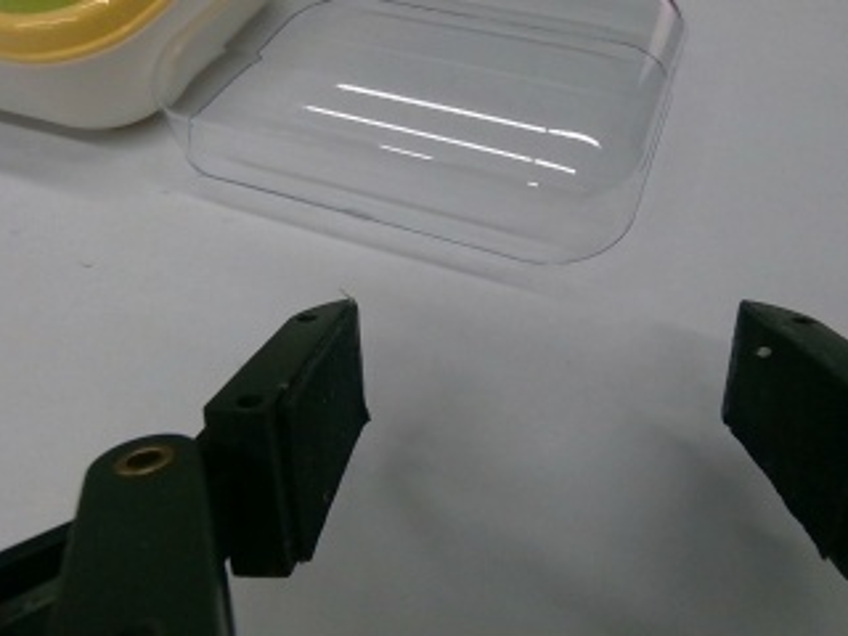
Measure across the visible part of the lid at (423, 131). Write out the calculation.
Actual size ≈ 13.8 cm
Edges: (178, 131), (658, 131)
Size in pixels = 658 − 178 = 480 px
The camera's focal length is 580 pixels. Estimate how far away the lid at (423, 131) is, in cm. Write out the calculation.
Depth = focal length × actual size / size in pixels = 580 × 13.8 / 480 = 16.7 cm
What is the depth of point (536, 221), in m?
0.145
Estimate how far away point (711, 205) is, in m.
0.148
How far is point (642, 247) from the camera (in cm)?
14.1
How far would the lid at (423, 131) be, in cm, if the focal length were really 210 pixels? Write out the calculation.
Depth = focal length × actual size / size in pixels = 210 × 13.8 / 480 = 6.0 cm
